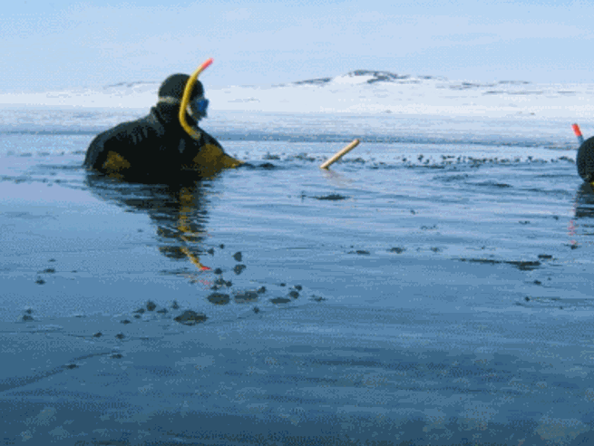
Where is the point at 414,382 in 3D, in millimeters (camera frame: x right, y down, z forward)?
(466, 629, 3412)

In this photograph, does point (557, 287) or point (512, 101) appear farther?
point (512, 101)

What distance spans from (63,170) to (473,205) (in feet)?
21.8

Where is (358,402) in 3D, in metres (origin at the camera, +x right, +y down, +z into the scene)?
(0.23, 0.66, 3.19)

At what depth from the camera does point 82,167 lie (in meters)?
14.1

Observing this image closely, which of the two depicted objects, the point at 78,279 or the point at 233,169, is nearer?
the point at 78,279

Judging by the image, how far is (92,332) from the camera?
4190mm

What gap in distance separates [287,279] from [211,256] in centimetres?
98

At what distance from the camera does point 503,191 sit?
37.0 feet

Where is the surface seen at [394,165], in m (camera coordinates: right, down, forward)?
(1.72, -1.02, 15.33)

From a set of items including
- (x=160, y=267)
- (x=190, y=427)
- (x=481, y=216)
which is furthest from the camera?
(x=481, y=216)

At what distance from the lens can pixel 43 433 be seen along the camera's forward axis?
2969mm

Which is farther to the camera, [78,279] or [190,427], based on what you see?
[78,279]

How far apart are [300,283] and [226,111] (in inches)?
1829

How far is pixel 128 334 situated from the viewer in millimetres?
4156

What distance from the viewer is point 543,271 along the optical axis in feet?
18.6

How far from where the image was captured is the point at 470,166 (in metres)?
15.0

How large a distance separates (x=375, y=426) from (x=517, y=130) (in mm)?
27948

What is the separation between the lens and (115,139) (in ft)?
42.4

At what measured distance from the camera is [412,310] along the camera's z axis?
461 centimetres

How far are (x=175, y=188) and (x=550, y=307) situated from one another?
295 inches

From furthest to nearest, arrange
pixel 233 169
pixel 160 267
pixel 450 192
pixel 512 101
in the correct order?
pixel 512 101 → pixel 233 169 → pixel 450 192 → pixel 160 267

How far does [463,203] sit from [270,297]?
5.50 metres
